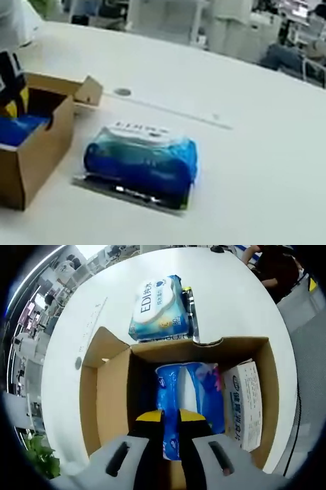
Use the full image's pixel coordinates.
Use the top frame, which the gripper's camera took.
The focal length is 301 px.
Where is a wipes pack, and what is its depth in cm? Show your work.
Location: (141, 163)
Edges: (91, 141), (195, 177)
Apparent span = sqrt((195 - 91)**2 + (177 - 141)**2) = 110 px
True span ~ 14.3 cm
Depth = focal length * true span / apparent span = 301 * 14.3 / 110 = 39.1 cm
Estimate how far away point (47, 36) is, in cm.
106.5
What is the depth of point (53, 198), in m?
0.373
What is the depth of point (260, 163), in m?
0.491
